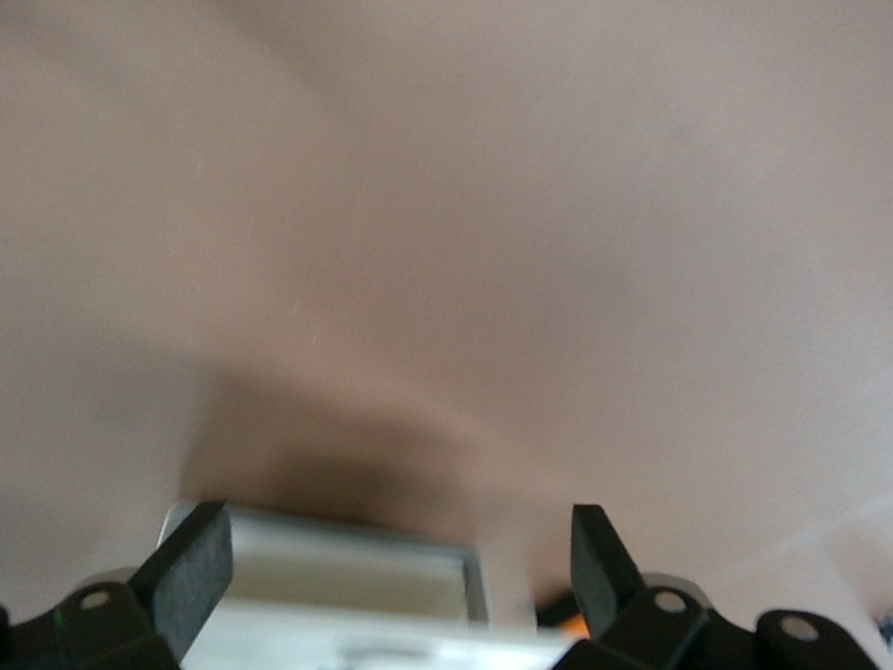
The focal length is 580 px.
What up/down adjustment of the end effector, in its own frame, centers it on the drawer seen at (329, 580)? Answer: The drawer seen at (329, 580) is 213 mm down.
does the tool need to go right to center on the drawer seen at (329, 580)
Return a boolean. Answer: False
how far do the fingers have to go forward to get to the drawer seen at (329, 580) Answer: That'd be 352 mm.
